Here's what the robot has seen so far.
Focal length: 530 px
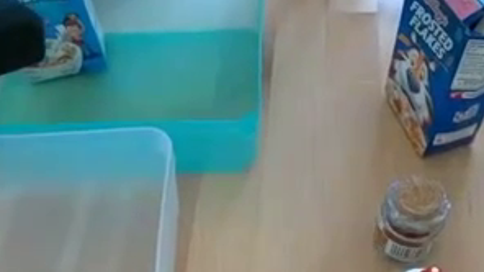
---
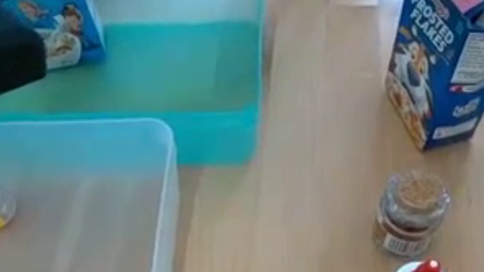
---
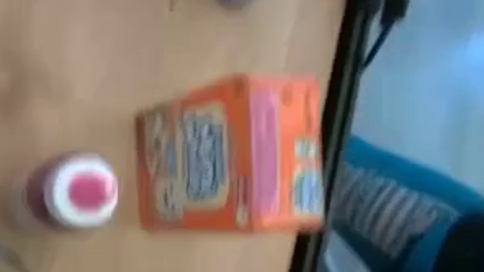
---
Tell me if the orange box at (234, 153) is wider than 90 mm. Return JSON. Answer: {"result": false}
